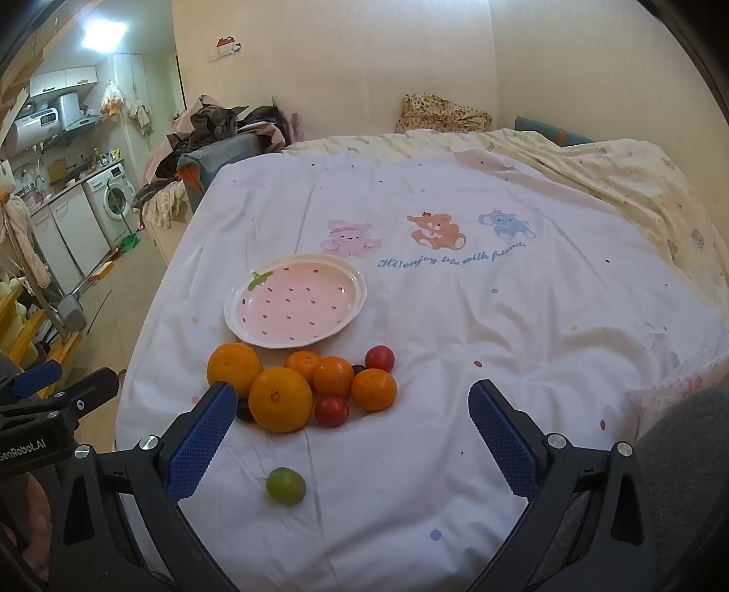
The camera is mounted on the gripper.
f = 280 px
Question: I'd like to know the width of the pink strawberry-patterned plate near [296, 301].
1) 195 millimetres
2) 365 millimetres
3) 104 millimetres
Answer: 1

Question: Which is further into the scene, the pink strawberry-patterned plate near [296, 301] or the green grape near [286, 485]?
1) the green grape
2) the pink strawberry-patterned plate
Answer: 2

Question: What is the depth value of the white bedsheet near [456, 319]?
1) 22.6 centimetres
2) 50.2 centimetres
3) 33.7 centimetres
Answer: 3

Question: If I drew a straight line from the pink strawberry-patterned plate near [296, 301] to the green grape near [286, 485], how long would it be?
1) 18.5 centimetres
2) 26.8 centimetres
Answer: 2

